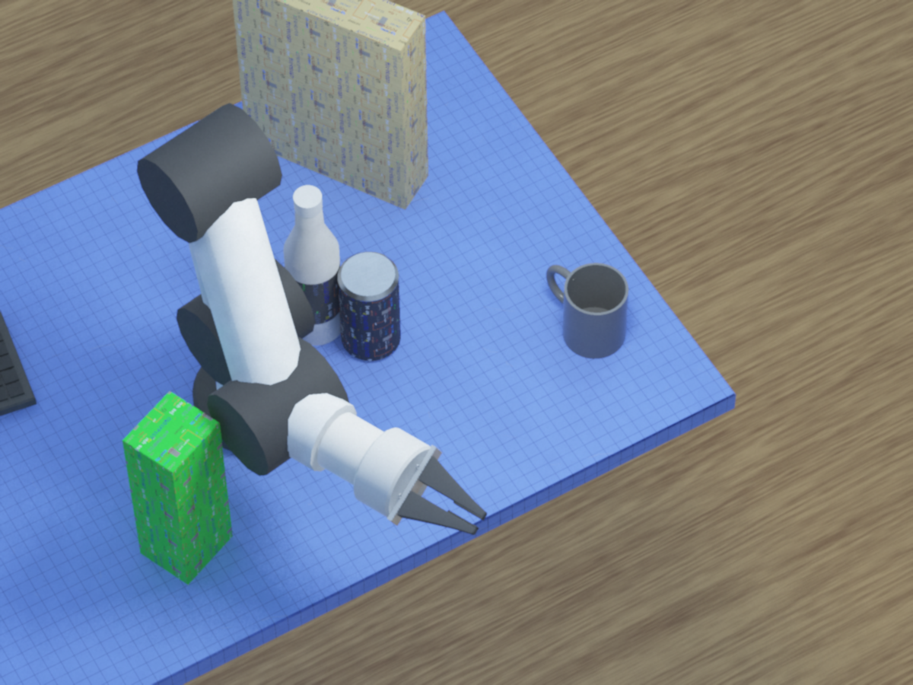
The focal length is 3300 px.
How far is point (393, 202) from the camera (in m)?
3.749
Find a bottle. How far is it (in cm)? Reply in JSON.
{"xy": [315, 263], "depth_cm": 352.5}
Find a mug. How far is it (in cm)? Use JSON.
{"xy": [592, 308], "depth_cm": 366.5}
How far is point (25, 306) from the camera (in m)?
3.676
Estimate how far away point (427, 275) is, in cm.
369.7
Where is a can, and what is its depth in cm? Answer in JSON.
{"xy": [369, 306], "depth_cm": 354.0}
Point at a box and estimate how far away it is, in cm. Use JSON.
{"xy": [339, 89], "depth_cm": 363.0}
